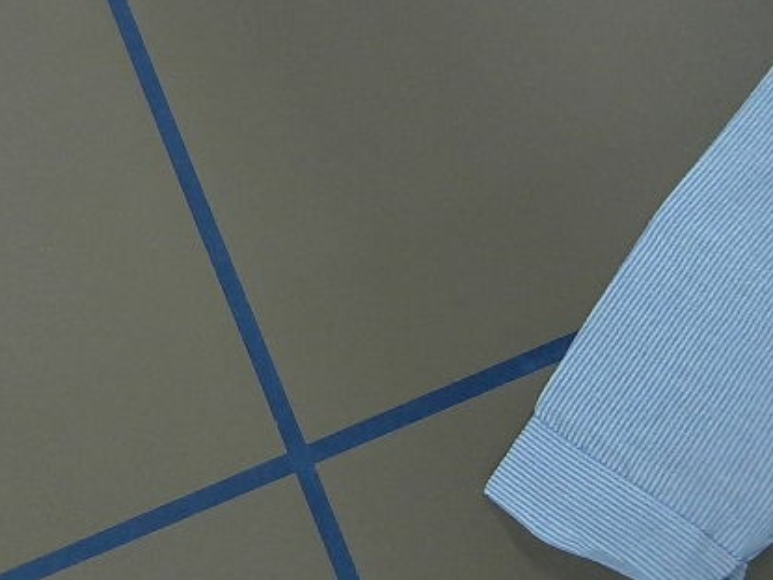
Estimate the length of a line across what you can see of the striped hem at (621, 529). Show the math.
Physical span ≈ 3.7 cm
Edges: (600, 561), (646, 493)
Apparent span = √((646 − 600)² + (561 − 493)²) = 82 px
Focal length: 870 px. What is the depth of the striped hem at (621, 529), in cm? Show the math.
Distance = focal length × physical span ÷ apparent span = 870 × 3.7 ÷ 82 = 39.3 cm
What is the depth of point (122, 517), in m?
0.43
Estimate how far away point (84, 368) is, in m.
0.45
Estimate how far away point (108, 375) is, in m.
0.45
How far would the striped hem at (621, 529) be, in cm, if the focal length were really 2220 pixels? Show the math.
Distance = focal length × physical span ÷ apparent span = 2220 × 3.7 ÷ 82 = 100.2 cm
